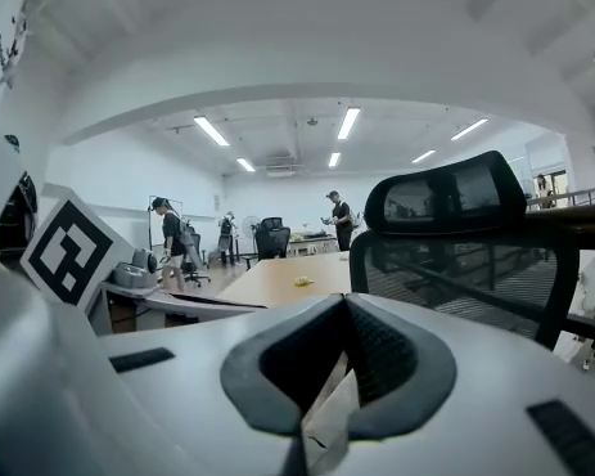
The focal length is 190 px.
Input: how far away is the spot at 253,104 from the camera in this shot
Use m. Format: JSON
Output: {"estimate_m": 3.23}
Input: Give the pixel coordinates of a headrest. Format: JSON
Output: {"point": [449, 193]}
Input: Does the spot at 348,112 appear closer to the camera than the spot at 298,167 in this picture? Format: JSON
Output: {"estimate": true}
